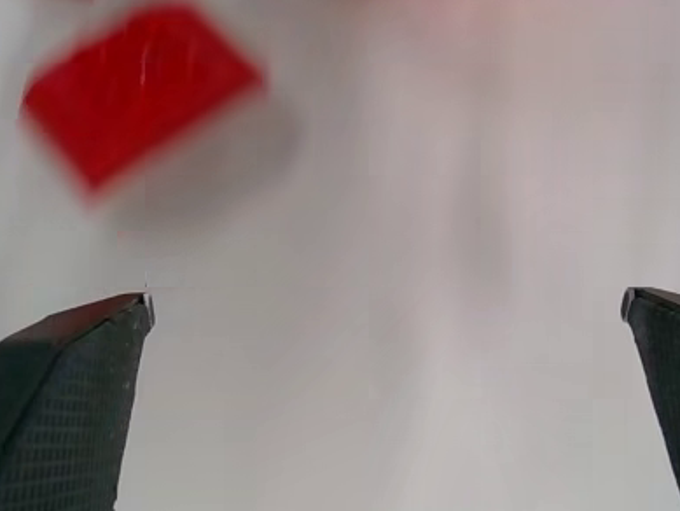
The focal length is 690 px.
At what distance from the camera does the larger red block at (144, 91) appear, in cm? Around 18.8 centimetres.
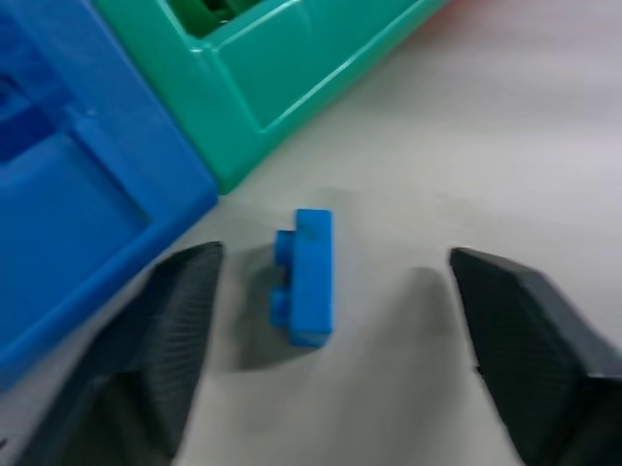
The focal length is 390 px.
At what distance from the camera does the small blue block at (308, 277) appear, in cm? Around 9.3 centimetres.
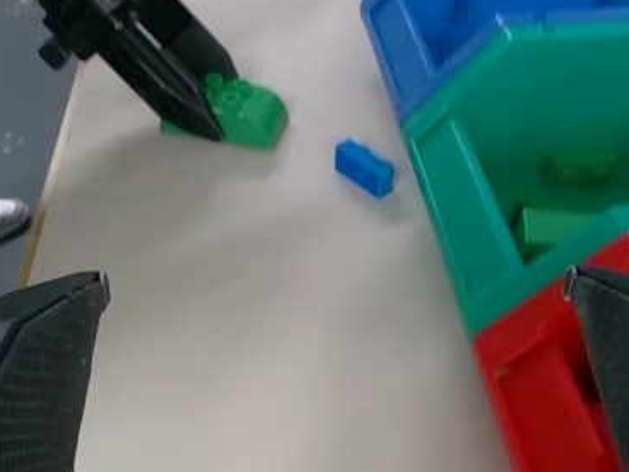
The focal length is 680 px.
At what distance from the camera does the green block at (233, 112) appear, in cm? Around 34.3 centimetres.
